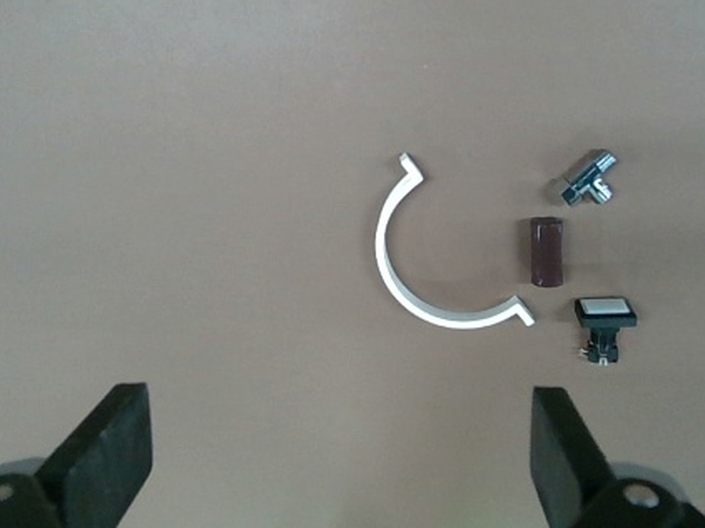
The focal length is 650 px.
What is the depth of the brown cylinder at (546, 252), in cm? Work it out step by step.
Real span ≈ 6.4 cm
Endpoints: (546, 218), (546, 286)
Span in the image = 286 − 218 = 68 px
Depth = focal length × real span / span in the image = 650 × 6.4 / 68 = 61.2 cm
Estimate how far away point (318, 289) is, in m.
0.642
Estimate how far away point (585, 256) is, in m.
0.615
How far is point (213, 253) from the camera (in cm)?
64.4
